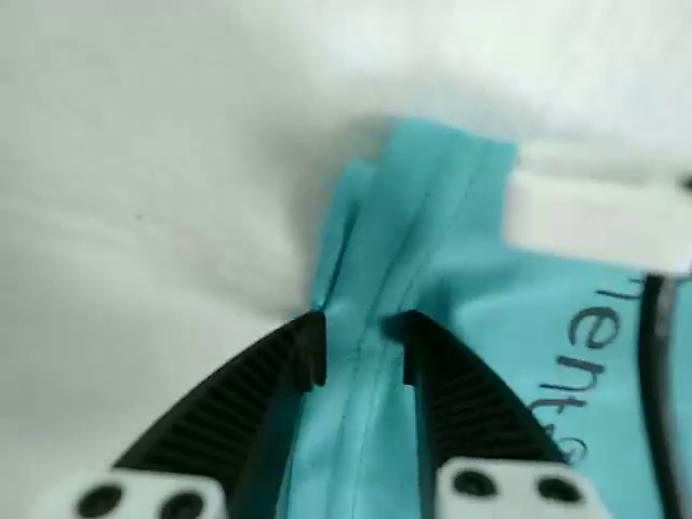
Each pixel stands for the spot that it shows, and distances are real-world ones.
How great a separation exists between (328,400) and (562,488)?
0.216 feet

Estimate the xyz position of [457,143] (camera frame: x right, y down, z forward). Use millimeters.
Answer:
(24, -25, 104)

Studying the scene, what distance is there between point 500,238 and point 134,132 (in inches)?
3.33

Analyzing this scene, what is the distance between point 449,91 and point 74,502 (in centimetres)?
10.0

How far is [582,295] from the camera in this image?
119mm

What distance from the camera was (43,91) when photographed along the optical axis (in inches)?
3.99

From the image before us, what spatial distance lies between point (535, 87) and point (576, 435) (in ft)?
0.300

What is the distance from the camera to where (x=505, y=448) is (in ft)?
0.269

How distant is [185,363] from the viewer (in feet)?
0.432

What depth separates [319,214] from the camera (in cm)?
11.5

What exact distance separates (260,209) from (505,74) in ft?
0.200

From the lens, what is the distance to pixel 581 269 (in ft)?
0.380

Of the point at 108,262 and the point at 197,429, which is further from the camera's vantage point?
the point at 108,262

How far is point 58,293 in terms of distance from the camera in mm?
122

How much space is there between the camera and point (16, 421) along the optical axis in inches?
5.42

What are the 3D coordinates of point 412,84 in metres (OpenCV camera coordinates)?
(0.014, -0.037, 0.103)

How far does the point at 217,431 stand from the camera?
3.54 inches

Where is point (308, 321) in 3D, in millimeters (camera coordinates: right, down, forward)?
(-9, 15, 118)

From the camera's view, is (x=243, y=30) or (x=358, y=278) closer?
(x=243, y=30)

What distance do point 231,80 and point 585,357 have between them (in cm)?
10.8
